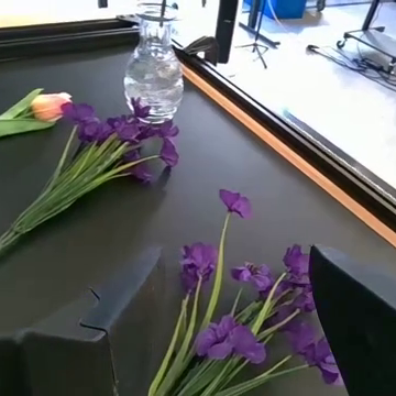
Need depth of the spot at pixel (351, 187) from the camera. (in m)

I'd estimate 0.419 metres.

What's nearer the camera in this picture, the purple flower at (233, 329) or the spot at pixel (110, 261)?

The purple flower at (233, 329), I think.

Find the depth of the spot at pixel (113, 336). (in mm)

Approximately 62 millimetres.

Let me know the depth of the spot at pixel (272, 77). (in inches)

The spot at pixel (272, 77) sits about 105.8 inches away.

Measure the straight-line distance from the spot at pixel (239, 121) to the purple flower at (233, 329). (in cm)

approx 34.6 centimetres

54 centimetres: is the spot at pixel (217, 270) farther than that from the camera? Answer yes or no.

no

